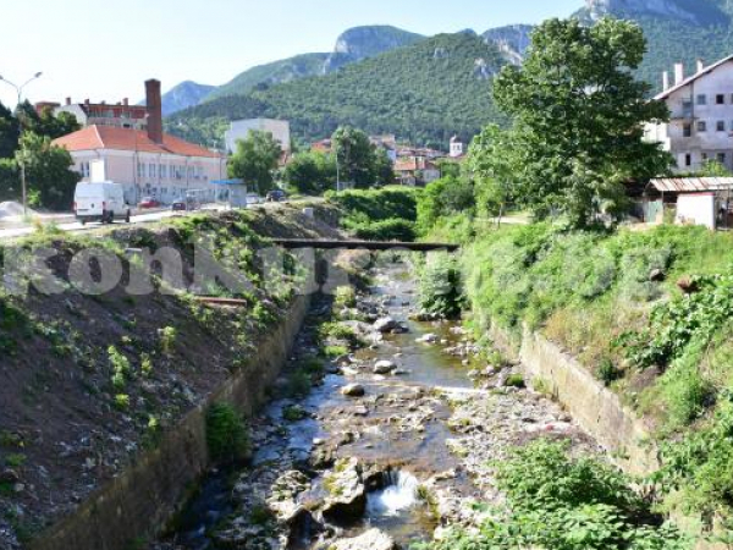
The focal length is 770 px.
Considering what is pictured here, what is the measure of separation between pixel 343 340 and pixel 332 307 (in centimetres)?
791

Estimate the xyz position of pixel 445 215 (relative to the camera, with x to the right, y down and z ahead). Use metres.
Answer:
(7.25, -5.46, 71.70)

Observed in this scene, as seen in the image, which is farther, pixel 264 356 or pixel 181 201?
pixel 181 201

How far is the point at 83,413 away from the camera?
15.3 m

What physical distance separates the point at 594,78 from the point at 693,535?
25.9 meters

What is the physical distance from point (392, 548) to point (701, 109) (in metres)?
59.1

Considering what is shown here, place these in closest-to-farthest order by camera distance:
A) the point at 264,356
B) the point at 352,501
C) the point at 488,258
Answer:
the point at 352,501, the point at 264,356, the point at 488,258

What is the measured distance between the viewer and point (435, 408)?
24.1 metres

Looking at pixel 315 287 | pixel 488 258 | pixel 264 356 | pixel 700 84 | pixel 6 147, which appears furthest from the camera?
pixel 6 147

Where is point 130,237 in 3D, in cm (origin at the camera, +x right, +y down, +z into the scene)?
(-880, -139, 2850)

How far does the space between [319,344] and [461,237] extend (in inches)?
859

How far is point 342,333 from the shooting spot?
3461 cm

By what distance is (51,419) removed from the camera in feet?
47.4

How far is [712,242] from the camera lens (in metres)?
24.4

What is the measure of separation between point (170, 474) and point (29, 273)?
284 inches

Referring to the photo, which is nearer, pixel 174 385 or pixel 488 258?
pixel 174 385

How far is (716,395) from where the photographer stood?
16.3 meters

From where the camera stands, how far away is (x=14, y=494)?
1188cm

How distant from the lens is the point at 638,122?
1397 inches

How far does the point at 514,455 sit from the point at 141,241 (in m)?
17.1

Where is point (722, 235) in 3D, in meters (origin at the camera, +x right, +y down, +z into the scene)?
(11.19, -1.25, 24.79)

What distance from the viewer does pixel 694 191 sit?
3718cm
